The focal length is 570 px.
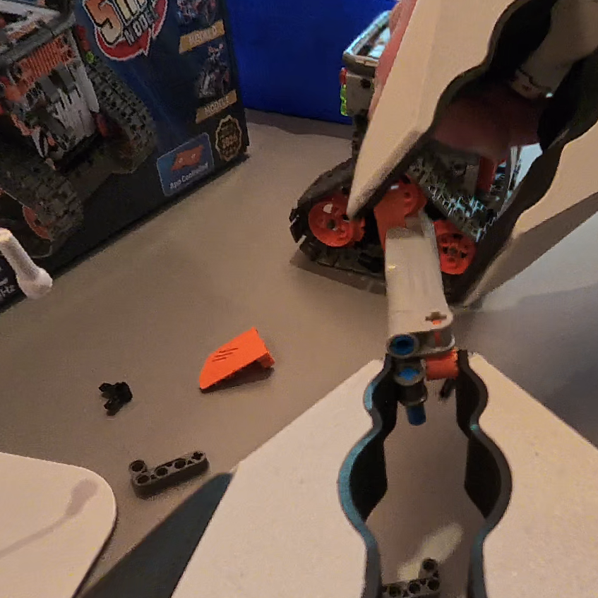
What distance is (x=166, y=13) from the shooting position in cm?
41.5

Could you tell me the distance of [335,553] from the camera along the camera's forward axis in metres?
0.075

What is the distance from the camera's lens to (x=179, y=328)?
0.350 meters

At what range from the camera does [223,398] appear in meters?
0.304

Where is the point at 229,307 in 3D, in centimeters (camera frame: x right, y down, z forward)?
(-3.7, 1.1, 36.3)

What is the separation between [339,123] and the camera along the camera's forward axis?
562mm

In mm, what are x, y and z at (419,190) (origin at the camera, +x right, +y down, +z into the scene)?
(34, -27, 161)

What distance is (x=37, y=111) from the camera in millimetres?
361

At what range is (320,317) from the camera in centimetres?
35.2

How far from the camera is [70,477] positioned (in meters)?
0.269

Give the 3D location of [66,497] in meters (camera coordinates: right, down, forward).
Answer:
(-0.097, 0.089, 0.261)

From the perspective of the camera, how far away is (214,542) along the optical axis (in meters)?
0.080
